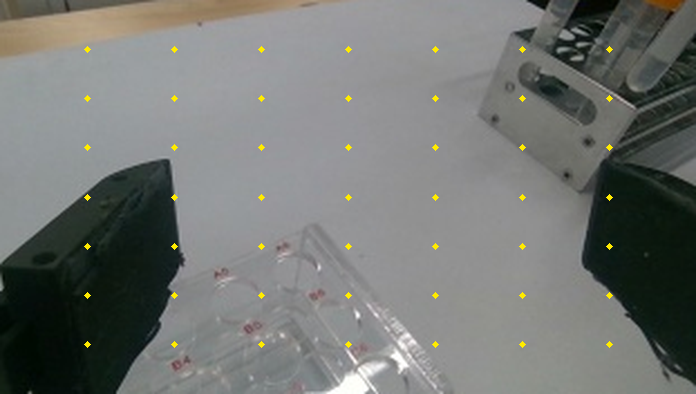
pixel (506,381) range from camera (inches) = 9.3
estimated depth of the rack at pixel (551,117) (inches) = 13.5
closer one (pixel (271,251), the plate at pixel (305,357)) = plate at pixel (305,357)
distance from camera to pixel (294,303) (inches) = 6.6
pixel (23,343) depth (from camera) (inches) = 2.4
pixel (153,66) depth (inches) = 14.8
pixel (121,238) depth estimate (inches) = 2.9
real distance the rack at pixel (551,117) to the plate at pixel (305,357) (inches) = 10.5
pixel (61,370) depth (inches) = 2.6
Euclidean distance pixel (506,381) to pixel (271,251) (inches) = 5.4
